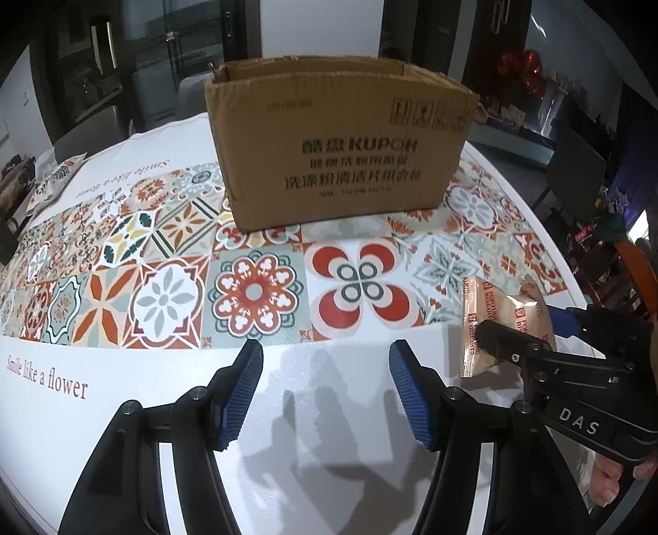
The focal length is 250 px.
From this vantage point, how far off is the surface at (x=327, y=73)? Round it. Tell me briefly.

It's 13 centimetres away.

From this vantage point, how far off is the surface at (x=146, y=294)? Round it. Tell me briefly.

It's 20 centimetres away.

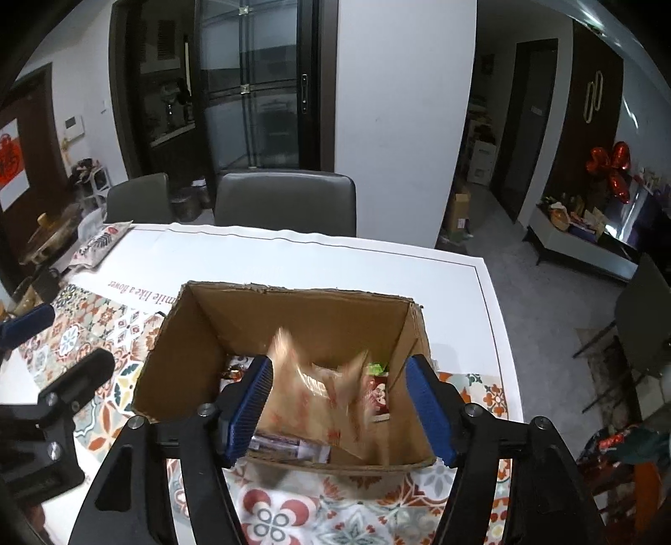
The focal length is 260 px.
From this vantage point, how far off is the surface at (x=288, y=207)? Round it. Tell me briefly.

It's 58 centimetres away.

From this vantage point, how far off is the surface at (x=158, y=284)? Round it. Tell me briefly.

It's 44 centimetres away.

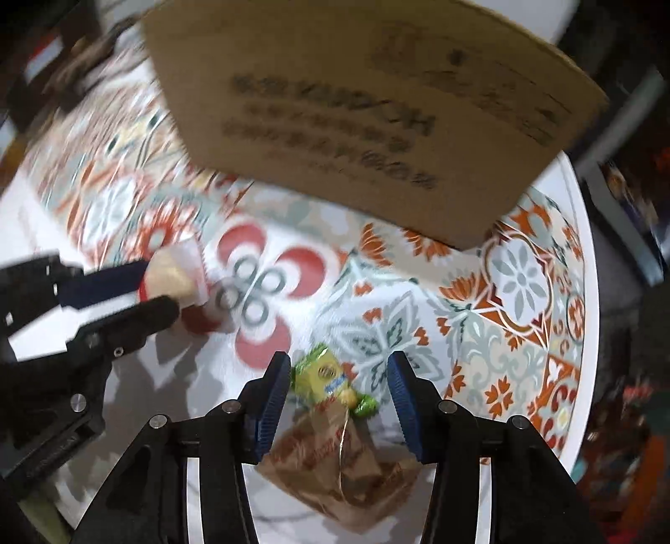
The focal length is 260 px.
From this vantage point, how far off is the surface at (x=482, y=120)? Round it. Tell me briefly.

It's 8 centimetres away.

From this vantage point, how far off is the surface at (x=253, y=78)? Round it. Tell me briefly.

It's 9 centimetres away.

